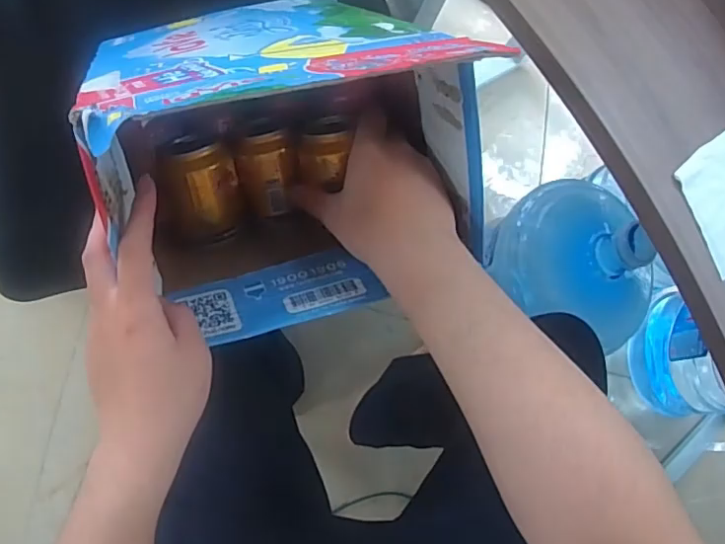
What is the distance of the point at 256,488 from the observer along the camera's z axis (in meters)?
0.503

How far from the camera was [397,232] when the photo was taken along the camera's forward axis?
0.415m

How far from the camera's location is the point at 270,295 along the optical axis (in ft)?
1.453

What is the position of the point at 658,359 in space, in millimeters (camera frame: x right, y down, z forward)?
(600, 176, 1107)

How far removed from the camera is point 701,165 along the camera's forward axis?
415mm

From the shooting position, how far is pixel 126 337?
1.126 feet

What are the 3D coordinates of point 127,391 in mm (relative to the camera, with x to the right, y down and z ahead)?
(-140, 74, 344)

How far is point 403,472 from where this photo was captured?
41.63 inches

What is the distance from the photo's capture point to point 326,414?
40.15 inches

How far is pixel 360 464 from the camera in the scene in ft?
3.391

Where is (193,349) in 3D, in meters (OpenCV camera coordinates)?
(-0.107, 0.050, 0.375)

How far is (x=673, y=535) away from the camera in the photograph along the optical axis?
291 millimetres
